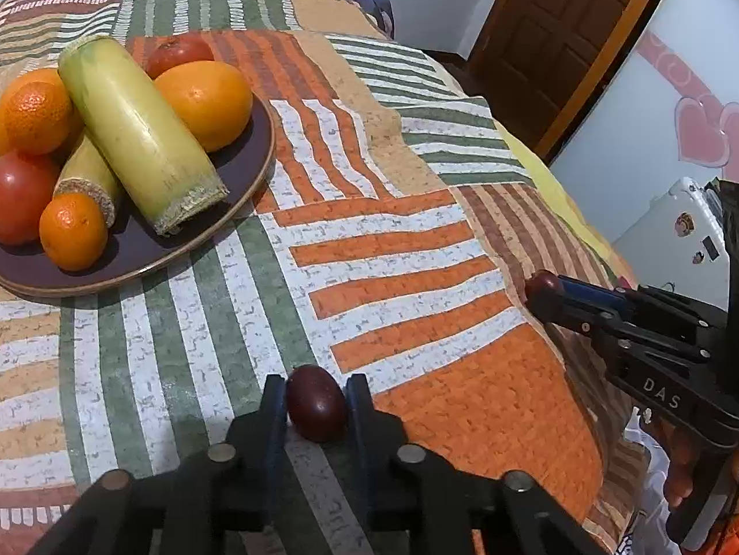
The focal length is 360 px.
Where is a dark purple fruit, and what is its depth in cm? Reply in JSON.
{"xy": [316, 403], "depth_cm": 11.1}
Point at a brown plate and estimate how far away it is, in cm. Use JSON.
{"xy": [136, 250], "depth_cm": 14.5}
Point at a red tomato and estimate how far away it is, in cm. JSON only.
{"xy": [30, 182], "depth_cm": 11.7}
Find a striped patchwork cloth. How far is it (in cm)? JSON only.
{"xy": [447, 328], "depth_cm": 15.9}
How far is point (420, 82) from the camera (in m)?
0.303
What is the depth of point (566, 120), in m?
0.871
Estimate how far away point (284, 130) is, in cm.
20.7
